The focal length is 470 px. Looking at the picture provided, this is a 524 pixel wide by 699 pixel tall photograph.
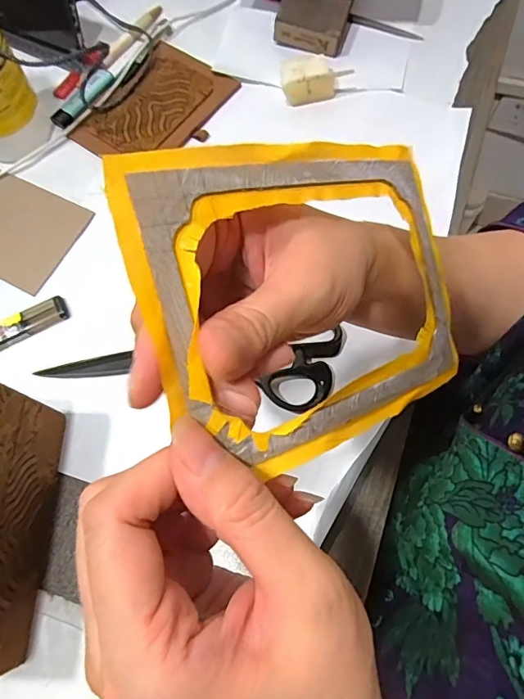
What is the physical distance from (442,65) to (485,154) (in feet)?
2.272

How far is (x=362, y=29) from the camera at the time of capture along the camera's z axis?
518 mm

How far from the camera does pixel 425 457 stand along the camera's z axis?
37.0 cm

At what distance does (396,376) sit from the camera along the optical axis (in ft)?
0.637

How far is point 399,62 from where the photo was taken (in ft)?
1.650

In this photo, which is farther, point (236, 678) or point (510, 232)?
point (510, 232)

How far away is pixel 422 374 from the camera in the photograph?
0.205 m

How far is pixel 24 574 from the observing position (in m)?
0.330

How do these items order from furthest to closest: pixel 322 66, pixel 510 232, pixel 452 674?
pixel 322 66 > pixel 510 232 > pixel 452 674

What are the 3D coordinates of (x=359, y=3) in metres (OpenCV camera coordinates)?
(0.105, -0.375, 0.511)

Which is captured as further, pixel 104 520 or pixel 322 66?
pixel 322 66

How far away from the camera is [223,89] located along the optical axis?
49.0cm

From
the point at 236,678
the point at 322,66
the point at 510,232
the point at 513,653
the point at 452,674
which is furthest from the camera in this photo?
the point at 322,66

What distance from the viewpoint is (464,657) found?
0.712ft

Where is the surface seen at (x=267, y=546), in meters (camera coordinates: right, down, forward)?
(0.002, 0.056, 0.134)

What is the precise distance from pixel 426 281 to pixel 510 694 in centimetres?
17.4

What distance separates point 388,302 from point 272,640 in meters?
0.170

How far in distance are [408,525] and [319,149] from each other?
9.58 inches

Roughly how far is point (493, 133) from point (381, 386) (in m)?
1.067

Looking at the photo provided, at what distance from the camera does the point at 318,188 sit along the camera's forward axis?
0.177 meters

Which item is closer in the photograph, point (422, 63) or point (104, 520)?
point (104, 520)

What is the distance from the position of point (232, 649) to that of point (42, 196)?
45.7 centimetres

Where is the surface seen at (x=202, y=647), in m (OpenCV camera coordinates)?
(-0.016, 0.080, 0.126)
